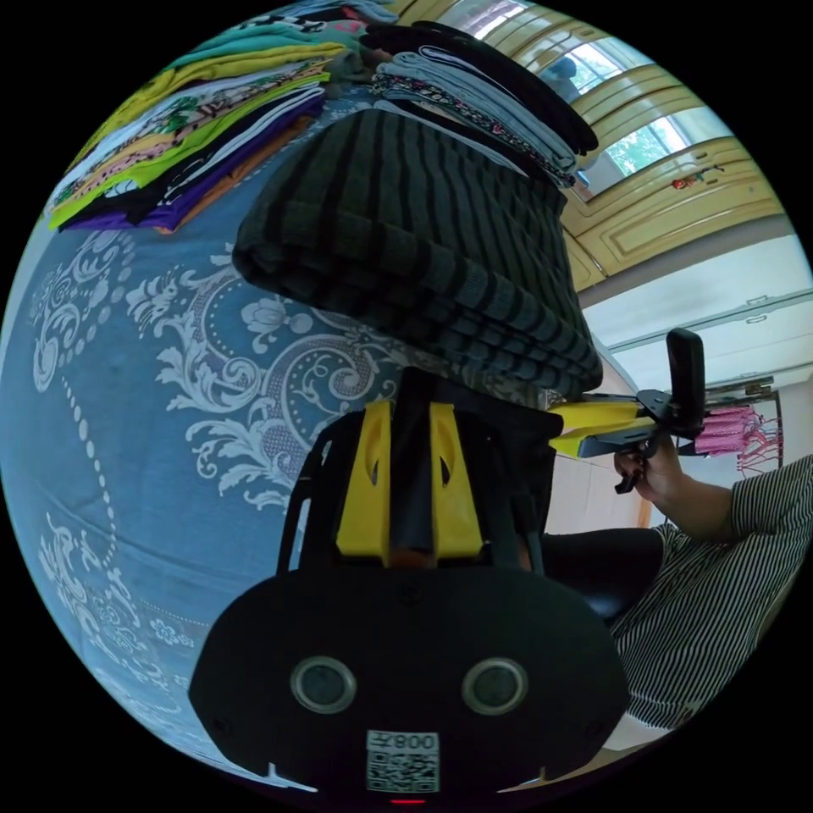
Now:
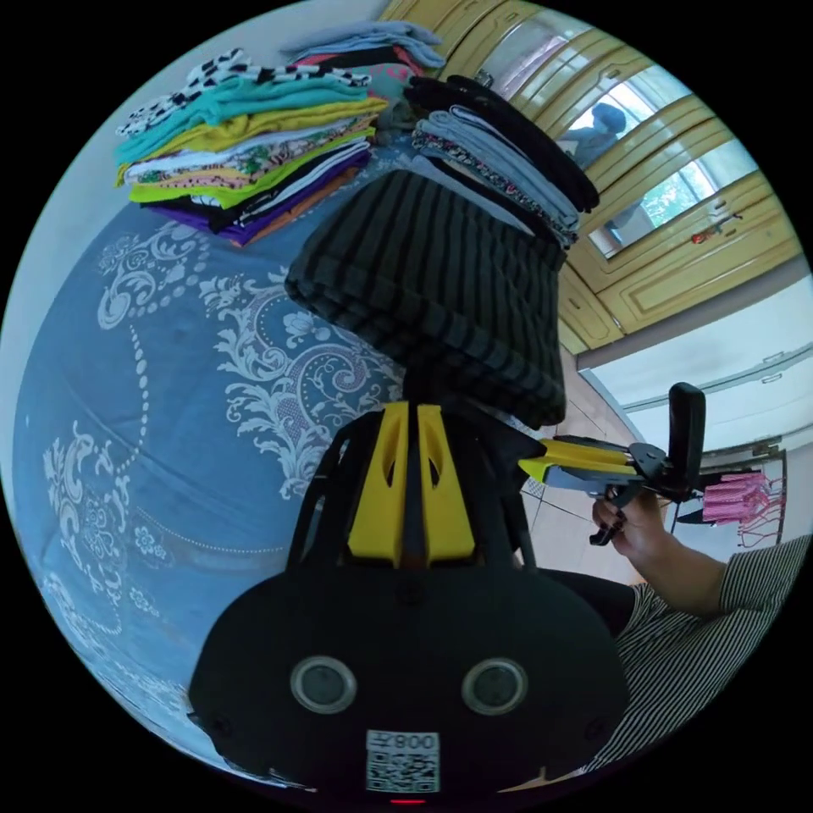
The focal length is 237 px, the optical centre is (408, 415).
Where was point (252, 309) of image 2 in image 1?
[196, 310]
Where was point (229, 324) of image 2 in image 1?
[170, 340]
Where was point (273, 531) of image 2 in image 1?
hidden
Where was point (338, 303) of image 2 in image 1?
[325, 274]
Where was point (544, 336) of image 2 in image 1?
[567, 290]
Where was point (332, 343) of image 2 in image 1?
[317, 334]
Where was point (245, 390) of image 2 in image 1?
[212, 430]
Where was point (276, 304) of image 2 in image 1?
[227, 295]
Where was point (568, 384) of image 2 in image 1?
hidden
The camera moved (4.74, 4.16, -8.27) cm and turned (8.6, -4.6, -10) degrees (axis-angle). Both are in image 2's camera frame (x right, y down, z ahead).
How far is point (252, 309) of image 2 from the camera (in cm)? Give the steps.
Match in image 1: (196, 310)
Lens distortion: too large to triangulate
Depth by eye ≈ 28.0 cm
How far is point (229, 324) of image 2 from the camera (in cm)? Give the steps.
Match in image 1: (170, 340)
Lens distortion: too large to triangulate
Depth by eye ≈ 26.6 cm
